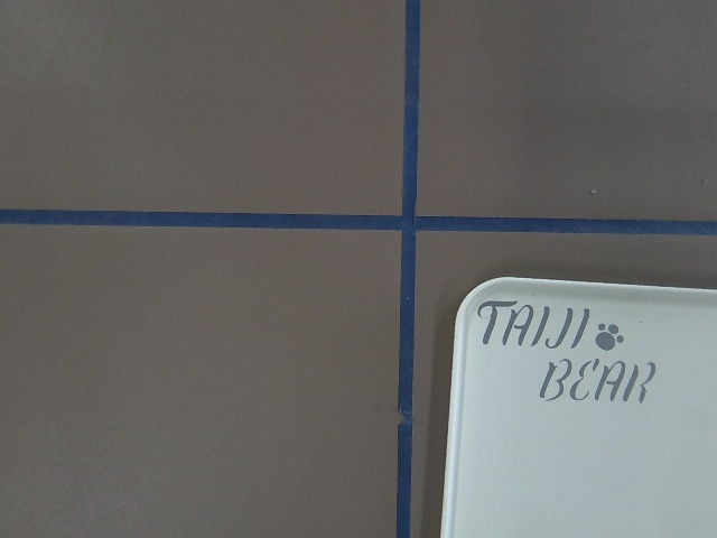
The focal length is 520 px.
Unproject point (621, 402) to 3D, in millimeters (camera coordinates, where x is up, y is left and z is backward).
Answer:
(-93, -185, -368)

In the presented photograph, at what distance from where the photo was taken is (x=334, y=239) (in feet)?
1.177

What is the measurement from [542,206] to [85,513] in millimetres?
384

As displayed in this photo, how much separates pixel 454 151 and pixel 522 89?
0.063 m

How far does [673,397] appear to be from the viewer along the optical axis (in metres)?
0.369

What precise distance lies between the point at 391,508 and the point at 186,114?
1.007 feet

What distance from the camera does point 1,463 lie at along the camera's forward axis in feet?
1.181

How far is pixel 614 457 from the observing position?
369mm

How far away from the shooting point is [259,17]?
0.349 meters

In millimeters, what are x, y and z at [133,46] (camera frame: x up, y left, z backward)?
(151, 151, -348)

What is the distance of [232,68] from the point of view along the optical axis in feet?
1.151

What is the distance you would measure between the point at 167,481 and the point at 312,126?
0.266 metres

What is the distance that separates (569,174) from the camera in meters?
0.361

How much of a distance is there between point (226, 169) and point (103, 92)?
3.80 inches

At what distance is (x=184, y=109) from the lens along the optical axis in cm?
35.1

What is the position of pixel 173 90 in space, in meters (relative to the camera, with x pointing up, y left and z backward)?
(0.122, 0.125, -0.350)

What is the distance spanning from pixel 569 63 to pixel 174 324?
325 millimetres

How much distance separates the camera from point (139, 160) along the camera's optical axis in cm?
35.2
